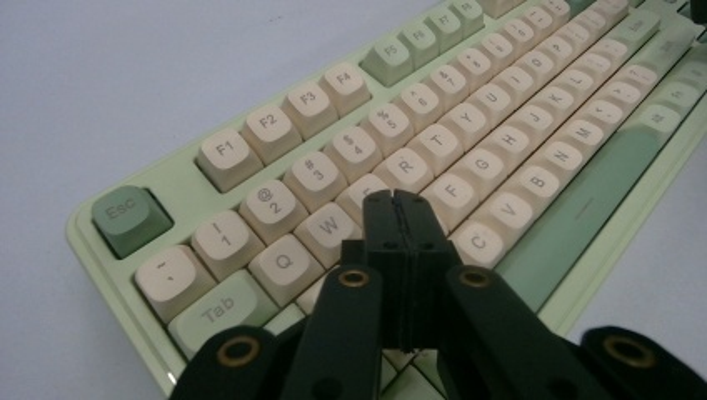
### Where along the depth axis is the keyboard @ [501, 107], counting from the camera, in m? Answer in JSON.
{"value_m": 0.16}

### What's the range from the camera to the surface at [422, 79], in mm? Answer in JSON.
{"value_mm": 161}

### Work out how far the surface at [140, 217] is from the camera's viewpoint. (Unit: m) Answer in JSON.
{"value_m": 0.11}

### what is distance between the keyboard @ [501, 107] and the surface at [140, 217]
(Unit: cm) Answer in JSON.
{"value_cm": 14}

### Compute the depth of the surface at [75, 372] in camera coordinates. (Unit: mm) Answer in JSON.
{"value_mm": 122}

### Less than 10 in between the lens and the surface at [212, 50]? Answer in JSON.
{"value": true}

